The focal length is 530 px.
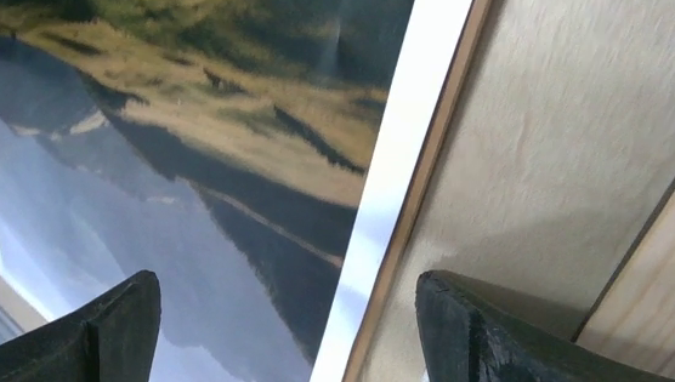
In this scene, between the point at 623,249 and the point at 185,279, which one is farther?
the point at 185,279

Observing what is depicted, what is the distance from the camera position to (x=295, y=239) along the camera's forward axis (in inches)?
6.99

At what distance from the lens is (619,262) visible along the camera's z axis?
0.395 feet

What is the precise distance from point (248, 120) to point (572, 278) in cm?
10.5

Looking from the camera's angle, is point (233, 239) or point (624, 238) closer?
point (624, 238)

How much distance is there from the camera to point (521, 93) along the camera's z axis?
0.122m

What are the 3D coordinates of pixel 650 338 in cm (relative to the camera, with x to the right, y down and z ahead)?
(6.9, 3.3, 12.1)

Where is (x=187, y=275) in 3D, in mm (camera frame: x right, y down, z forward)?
(-67, 38, 227)

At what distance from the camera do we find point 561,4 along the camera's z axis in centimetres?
11.2

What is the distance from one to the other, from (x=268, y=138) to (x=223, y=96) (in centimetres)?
2.2

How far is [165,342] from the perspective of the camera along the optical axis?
0.263 m

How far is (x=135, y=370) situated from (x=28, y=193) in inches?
9.41

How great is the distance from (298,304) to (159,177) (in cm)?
8.0

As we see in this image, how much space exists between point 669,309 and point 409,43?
0.271 ft

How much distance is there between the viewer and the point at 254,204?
0.184 metres

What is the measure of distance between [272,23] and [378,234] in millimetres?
68

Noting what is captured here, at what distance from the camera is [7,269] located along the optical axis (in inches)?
15.37

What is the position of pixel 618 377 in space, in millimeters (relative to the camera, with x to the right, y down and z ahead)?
(40, 27, 77)

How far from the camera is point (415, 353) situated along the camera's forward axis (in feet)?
0.542

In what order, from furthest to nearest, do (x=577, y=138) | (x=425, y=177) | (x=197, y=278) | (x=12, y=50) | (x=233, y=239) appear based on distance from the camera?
(x=12, y=50) > (x=197, y=278) > (x=233, y=239) > (x=425, y=177) > (x=577, y=138)

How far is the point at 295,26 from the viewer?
0.487 ft

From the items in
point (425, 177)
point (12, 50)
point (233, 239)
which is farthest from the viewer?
point (12, 50)

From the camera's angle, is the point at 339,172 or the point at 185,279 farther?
the point at 185,279
